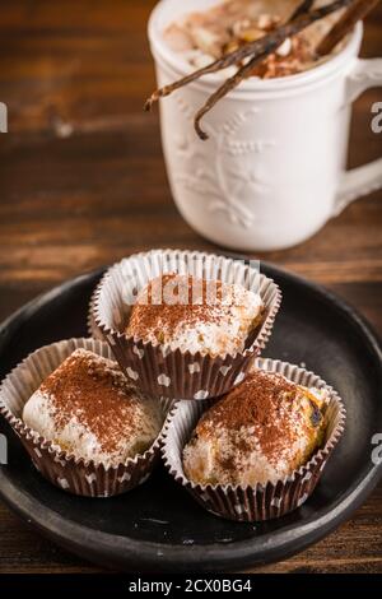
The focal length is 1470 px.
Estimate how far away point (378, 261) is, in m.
0.68
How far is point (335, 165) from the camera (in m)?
0.67
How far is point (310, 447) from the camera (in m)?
0.53
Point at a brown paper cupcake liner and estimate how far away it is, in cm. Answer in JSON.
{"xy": [162, 358], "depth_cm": 53.3}
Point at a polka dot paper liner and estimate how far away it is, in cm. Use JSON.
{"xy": [257, 493], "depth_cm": 51.2}
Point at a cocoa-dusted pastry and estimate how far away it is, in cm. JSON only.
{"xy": [256, 432], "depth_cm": 52.4}
